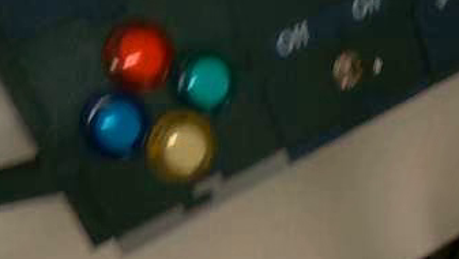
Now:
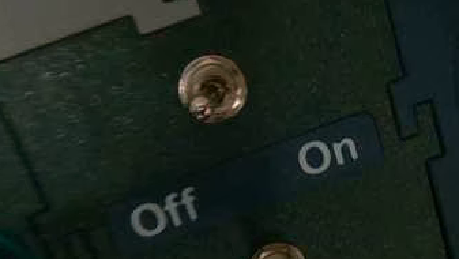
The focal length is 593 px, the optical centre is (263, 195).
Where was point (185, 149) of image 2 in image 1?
[301, 3]
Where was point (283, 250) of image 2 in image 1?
[348, 57]
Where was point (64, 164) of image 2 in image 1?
[246, 12]
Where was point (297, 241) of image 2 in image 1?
[354, 52]
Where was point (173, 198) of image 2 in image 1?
[298, 26]
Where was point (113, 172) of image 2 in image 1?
[268, 16]
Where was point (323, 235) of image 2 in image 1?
[366, 48]
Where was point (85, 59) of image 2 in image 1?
out of view
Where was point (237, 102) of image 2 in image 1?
out of view
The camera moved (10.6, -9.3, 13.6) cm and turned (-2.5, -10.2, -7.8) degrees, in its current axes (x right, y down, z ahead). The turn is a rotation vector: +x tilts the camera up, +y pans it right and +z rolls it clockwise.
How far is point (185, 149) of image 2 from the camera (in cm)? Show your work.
In image 1: (301, 3)
Lens distortion: small
With the camera's turn undone = (301, 3) rotated by (2.5, 10.2, 7.8) degrees = (440, -18)
Disparity in x = 440 - 185 = 255 px
Pixels from centre = 440 - 263 = 177 px
Depth = (focal length × move right - pixels from centre × move ahead) / disparity = (593 × 10.6 - 177 × 13.6) / 255 = (6285.8 - 2407.2) / 255 = 3878.6 / 255 = 15.2 cm
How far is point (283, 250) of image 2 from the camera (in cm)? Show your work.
In image 1: (348, 57)
Lens distortion: small
With the camera's turn undone = (348, 57) rotated by (2.5, 10.2, 7.8) degrees = (482, 43)
Disparity in y = 43 - 250 = -207 px
Pixels from centre = 43 - 195 = -152 px
Depth = (focal length × move down - pixels from centre × move ahead) / disparity = (593 × (-9.3) - (-152) × 13.6) / (-207) = (-5514.9 - (-2067.2)) / (-207) = -3447.7 / (-207) = 16.7 cm
